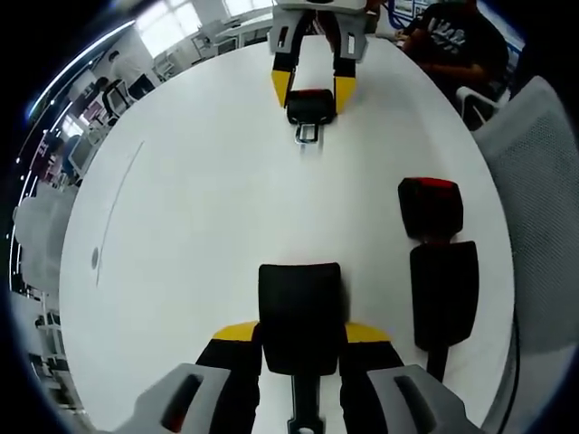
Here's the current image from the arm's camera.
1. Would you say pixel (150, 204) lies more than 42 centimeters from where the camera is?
No
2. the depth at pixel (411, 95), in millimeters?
The distance between the lens and pixel (411, 95) is 191 millimeters.
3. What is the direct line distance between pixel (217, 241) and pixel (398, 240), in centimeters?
The segment joining pixel (217, 241) and pixel (398, 240) has a length of 15.2 centimeters.
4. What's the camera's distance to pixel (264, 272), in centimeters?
Pixel (264, 272) appears at a camera distance of 11.1 centimeters.
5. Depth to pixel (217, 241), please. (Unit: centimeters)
The distance between the lens and pixel (217, 241) is 16.0 centimeters.
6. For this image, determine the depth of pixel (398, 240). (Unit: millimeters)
Looking through the camera, pixel (398, 240) is about 136 millimeters away.
